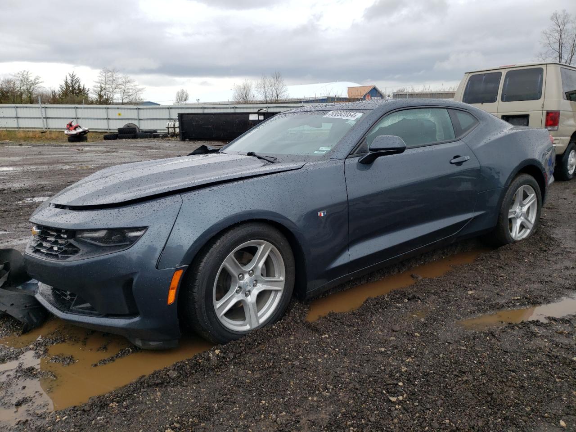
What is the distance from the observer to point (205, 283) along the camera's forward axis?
2.43 meters

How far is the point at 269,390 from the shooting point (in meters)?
2.22

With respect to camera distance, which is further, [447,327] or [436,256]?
[436,256]

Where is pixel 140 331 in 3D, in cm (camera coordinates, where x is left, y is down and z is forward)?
(80, 63, 240)

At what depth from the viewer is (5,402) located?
225 cm

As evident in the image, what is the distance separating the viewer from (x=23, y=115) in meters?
34.1

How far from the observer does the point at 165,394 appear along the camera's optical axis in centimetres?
223

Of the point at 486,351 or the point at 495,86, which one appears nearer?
the point at 486,351

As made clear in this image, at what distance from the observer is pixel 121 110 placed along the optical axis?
33281 mm

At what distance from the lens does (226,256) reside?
2.51 meters

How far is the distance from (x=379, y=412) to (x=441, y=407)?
30 centimetres

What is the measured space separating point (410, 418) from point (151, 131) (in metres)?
28.5

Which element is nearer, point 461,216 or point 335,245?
point 335,245

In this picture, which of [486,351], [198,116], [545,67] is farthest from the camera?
[198,116]

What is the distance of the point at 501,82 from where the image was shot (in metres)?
8.09

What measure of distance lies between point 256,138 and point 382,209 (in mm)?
1357

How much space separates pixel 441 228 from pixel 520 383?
5.22ft

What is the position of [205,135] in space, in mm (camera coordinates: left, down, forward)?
(4252, -4136, 22766)

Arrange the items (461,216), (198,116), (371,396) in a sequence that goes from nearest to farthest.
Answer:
(371,396)
(461,216)
(198,116)

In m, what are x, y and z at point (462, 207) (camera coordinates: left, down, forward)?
(-1.49, -0.08, 3.78)

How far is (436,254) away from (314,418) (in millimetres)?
2767

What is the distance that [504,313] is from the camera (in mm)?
3082

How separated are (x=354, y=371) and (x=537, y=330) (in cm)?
131
